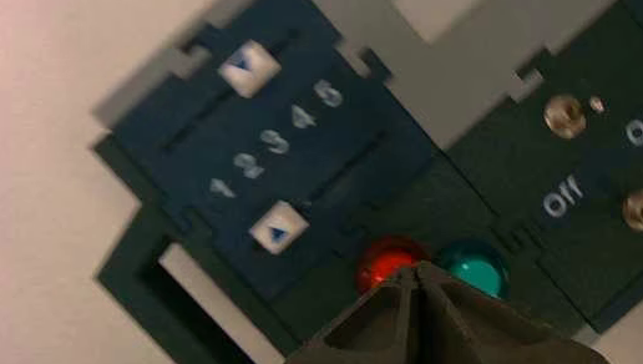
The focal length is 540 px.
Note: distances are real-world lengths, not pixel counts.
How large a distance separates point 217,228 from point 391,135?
0.084m

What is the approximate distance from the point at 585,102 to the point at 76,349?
31.0 centimetres

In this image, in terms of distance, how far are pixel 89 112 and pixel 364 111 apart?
0.176 meters

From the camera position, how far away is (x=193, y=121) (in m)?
0.233

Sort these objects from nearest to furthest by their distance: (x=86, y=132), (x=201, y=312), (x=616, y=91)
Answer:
1. (x=616, y=91)
2. (x=201, y=312)
3. (x=86, y=132)

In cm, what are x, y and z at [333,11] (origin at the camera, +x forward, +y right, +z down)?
(22.6, 0.5, -7.1)

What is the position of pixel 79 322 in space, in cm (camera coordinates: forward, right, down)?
(33.3, -14.2, 8.3)

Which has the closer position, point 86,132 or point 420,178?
point 420,178

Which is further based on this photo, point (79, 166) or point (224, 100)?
point (79, 166)

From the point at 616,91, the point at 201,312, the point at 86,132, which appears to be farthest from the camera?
the point at 86,132

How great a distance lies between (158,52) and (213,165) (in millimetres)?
51

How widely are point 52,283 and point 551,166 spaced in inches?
11.18

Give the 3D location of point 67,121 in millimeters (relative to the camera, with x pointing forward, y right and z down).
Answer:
(321, -142, -34)

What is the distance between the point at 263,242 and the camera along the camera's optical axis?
0.219m

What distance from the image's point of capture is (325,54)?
8.95 inches

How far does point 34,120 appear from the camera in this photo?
321 mm

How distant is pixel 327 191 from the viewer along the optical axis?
230 mm

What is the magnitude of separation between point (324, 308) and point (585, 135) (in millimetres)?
135

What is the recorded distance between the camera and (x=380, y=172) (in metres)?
0.228

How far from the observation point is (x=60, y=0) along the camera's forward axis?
314mm

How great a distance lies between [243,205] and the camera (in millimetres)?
233

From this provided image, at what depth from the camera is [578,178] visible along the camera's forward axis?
223mm

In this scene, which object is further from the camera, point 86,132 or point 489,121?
point 86,132
